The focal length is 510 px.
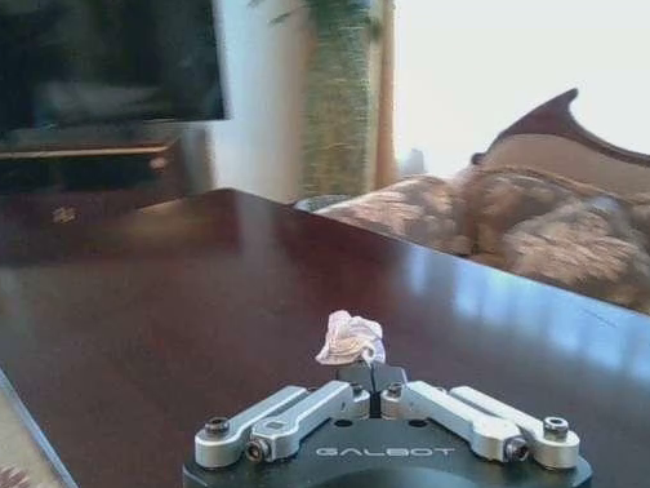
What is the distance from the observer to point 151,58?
2.29 metres

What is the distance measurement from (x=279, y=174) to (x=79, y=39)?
121.9 cm

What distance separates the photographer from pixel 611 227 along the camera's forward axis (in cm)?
127.4

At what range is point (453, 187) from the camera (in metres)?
1.64

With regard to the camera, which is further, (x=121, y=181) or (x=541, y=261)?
(x=121, y=181)

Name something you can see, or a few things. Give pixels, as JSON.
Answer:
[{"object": "glossy counter", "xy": [169, 320]}, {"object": "crumpled paper wad", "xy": [350, 337]}]

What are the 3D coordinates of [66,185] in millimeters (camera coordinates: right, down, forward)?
(-1170, -266, 2326)

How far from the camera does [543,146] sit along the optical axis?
5.399 ft

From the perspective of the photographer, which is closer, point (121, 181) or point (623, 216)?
point (623, 216)

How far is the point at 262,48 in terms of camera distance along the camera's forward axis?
2724mm

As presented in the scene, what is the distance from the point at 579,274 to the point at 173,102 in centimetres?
190.4

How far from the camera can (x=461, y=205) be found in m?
1.61

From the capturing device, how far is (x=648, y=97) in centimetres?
147.8

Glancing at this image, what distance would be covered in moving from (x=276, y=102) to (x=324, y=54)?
2.713 feet

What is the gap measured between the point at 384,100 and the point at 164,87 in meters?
1.11

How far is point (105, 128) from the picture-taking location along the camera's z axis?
2.42 meters

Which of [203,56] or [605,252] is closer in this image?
[605,252]

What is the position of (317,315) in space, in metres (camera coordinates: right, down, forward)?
(-0.007, 0.070, 0.493)
